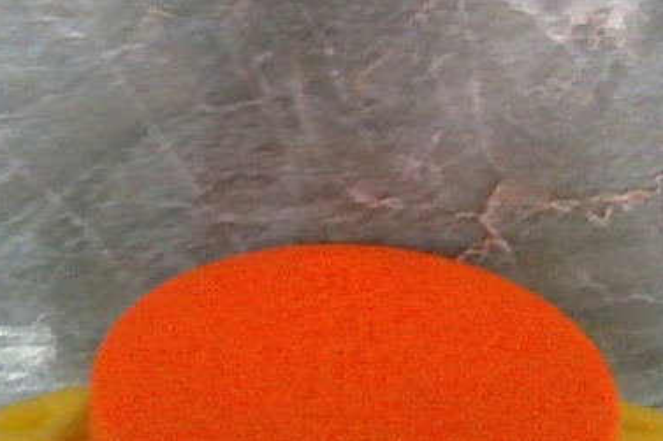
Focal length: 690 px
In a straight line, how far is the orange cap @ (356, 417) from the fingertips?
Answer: 33 mm.
